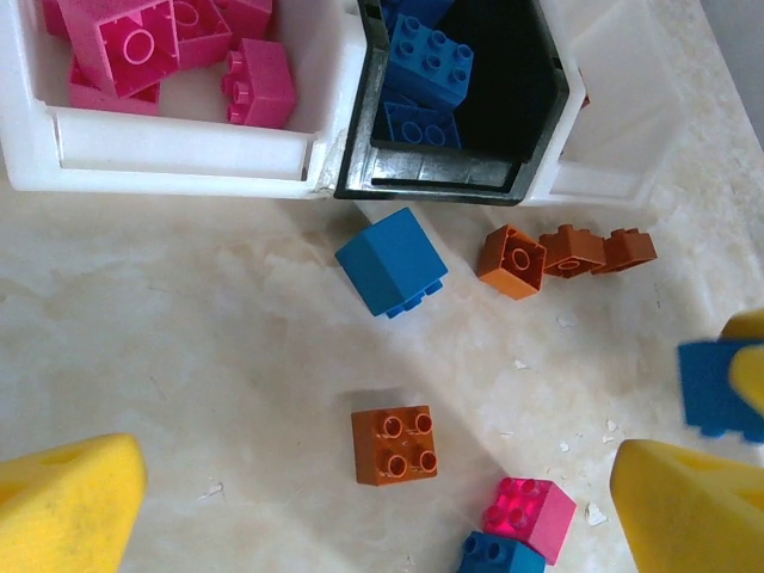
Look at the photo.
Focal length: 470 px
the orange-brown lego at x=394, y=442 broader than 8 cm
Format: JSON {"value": false}
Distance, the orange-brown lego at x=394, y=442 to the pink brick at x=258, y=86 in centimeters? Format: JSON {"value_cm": 16.8}
